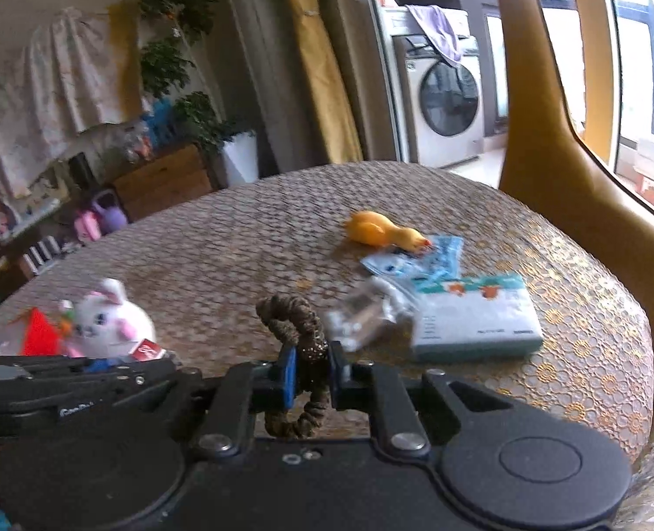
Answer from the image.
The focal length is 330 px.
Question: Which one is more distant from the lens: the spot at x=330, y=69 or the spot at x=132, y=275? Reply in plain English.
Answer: The spot at x=330, y=69, by depth.

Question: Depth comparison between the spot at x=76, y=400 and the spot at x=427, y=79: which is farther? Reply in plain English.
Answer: The spot at x=427, y=79.

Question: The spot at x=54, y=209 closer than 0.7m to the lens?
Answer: No.

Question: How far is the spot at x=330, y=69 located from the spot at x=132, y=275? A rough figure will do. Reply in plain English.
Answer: Best guess: 1.35m.

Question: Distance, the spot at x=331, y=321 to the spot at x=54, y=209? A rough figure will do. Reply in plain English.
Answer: About 1.97m, straight-line.

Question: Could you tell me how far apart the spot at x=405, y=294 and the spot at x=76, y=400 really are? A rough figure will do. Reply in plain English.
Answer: Roughly 0.26m.

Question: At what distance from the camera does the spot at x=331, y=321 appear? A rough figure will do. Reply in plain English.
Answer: Approximately 0.28m.

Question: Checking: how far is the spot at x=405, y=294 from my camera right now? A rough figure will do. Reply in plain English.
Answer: Estimated at 0.29m.

